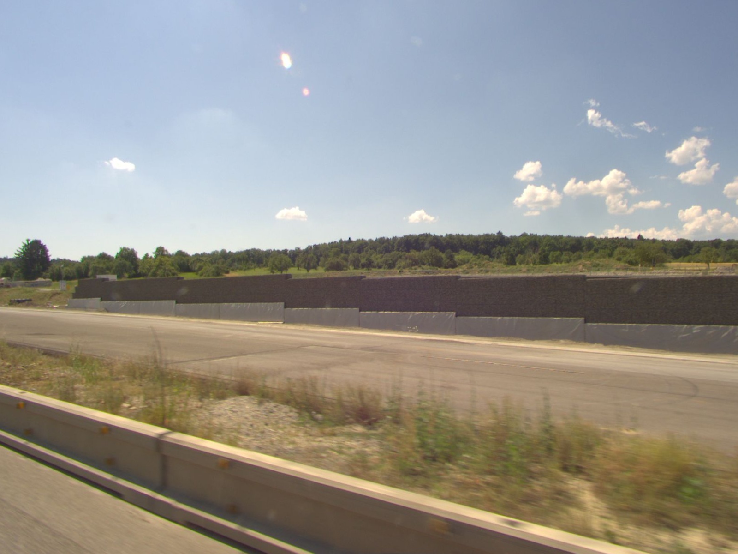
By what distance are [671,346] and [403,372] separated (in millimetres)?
20671

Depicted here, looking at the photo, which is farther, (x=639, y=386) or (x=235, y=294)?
(x=235, y=294)

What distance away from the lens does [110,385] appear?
11.4 m

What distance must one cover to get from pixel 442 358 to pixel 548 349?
353 inches

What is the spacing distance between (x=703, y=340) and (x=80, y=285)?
8445 cm

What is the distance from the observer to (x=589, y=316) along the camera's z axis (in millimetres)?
31504

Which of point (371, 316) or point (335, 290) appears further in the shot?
point (335, 290)

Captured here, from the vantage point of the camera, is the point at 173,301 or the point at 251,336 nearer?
the point at 251,336

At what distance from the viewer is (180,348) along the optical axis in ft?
82.7

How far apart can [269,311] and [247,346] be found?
24.3 m

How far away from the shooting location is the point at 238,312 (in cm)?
5328

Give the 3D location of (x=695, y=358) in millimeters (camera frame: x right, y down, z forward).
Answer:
(18174, 4333, 24336)

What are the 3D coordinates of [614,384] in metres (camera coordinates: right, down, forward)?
(9.30, 3.91, 16.71)

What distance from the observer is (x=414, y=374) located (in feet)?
59.7

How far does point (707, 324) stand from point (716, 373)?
9781 mm

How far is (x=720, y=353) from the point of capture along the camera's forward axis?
26825 mm

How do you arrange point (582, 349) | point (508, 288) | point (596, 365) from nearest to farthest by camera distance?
point (596, 365) < point (582, 349) < point (508, 288)

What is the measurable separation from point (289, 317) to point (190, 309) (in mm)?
17610

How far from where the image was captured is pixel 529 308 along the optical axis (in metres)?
34.0

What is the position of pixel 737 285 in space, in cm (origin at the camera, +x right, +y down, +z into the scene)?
(2249, 49, 2668)

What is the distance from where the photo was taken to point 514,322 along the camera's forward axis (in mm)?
34345

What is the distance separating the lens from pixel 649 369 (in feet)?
67.5

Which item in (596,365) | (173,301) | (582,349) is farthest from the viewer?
(173,301)
